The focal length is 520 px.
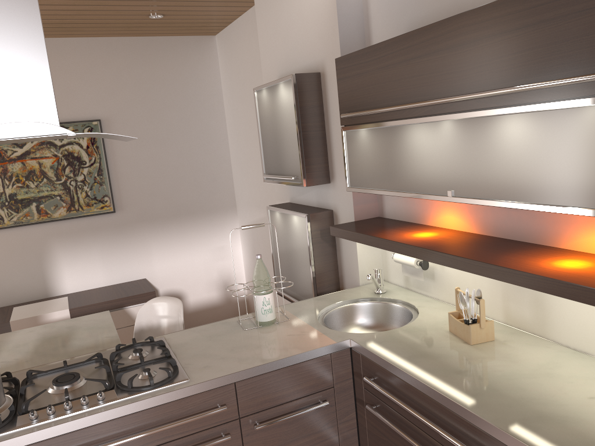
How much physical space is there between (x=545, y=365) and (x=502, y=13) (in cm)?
111

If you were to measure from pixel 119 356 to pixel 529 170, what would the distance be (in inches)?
66.1

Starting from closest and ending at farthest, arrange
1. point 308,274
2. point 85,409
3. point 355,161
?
point 85,409, point 355,161, point 308,274

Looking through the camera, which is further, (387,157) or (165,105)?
(165,105)

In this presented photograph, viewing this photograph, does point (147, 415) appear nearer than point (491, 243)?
Yes

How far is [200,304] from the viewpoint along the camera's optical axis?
492cm

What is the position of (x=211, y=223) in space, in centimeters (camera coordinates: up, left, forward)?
(-1, 81, 488)

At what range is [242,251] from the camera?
16.5 feet

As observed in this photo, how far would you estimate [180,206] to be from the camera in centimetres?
474

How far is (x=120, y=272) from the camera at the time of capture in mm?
4577

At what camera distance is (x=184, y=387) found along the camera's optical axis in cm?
180

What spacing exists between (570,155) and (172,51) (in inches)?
155

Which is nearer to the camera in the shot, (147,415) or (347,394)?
(147,415)

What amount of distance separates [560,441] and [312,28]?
2.24 meters

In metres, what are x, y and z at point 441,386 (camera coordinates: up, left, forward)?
(-0.52, -0.45, 1.62)

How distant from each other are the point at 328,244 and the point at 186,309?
2421mm

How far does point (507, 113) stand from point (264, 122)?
189cm

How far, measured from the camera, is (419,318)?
2.21 metres

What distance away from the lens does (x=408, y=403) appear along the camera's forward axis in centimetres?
175

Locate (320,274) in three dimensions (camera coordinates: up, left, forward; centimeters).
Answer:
(-29, -13, 290)

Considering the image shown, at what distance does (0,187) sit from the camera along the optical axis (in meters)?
4.10

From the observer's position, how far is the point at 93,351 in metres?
2.62

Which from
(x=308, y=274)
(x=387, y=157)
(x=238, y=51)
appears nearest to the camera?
(x=387, y=157)
